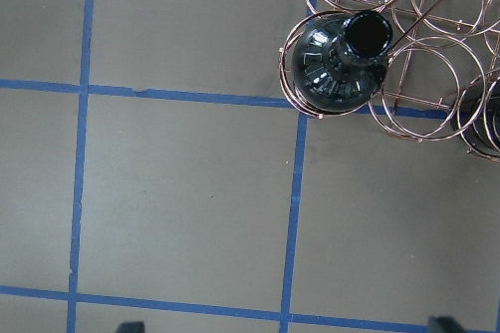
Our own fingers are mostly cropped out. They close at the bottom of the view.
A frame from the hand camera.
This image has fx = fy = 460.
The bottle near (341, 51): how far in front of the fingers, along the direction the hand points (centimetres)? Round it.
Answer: approximately 11 cm
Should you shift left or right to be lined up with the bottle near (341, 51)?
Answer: right
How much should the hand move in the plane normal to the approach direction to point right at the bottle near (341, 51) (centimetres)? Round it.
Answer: right 4 cm, then up 11 cm
